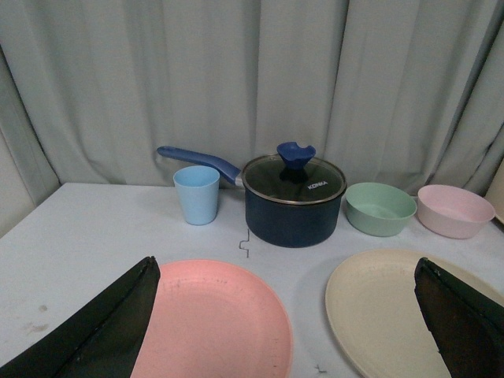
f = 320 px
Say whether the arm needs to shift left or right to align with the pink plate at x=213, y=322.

left

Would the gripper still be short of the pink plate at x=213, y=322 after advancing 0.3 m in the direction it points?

no

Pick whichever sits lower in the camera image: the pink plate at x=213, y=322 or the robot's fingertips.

the pink plate at x=213, y=322

